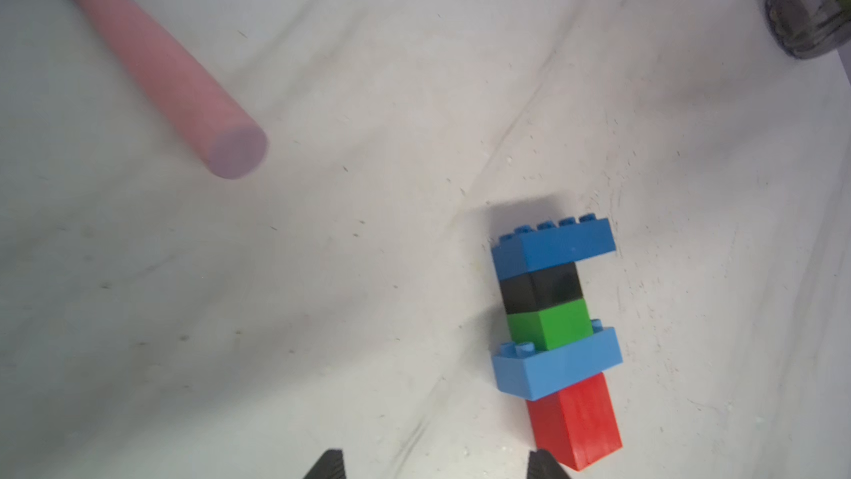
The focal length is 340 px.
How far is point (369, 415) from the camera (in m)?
0.17
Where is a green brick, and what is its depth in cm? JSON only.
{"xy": [553, 327], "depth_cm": 18.3}
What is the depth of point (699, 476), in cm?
24.1
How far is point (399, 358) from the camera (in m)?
0.18
